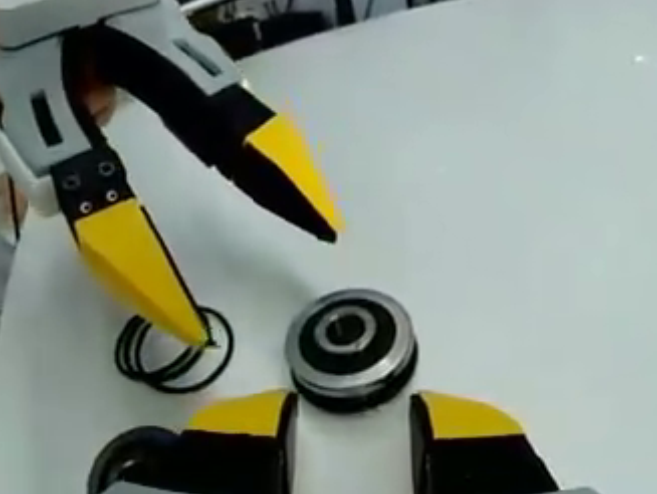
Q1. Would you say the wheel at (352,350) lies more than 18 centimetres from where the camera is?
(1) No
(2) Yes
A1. 1

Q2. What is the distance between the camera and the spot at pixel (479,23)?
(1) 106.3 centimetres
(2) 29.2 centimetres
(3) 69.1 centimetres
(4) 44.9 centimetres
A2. 4

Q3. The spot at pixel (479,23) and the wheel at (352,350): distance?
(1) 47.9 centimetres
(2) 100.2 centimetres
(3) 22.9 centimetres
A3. 1

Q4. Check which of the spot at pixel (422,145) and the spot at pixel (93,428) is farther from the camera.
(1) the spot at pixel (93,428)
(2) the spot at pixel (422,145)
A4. 2

